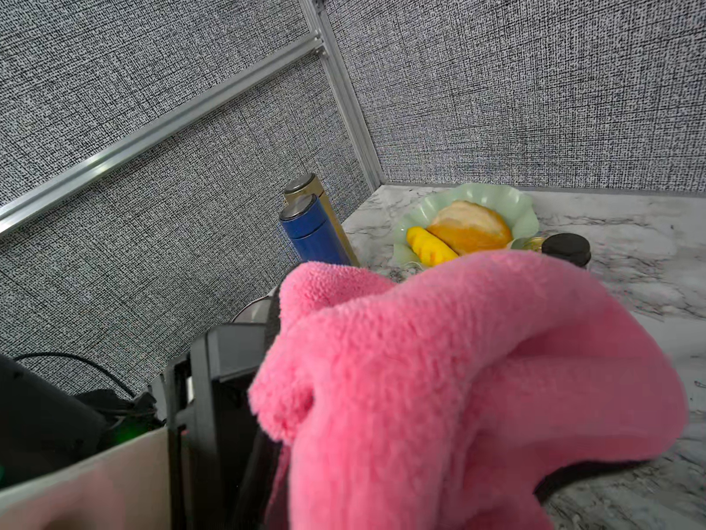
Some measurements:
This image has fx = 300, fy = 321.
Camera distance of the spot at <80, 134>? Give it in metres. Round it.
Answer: Approximately 0.47 m.
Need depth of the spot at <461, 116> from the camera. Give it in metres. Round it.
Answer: The spot at <461, 116> sits about 0.64 m away.
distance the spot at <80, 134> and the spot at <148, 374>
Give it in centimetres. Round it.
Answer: Approximately 45 cm.
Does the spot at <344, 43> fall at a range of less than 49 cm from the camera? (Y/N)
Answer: N
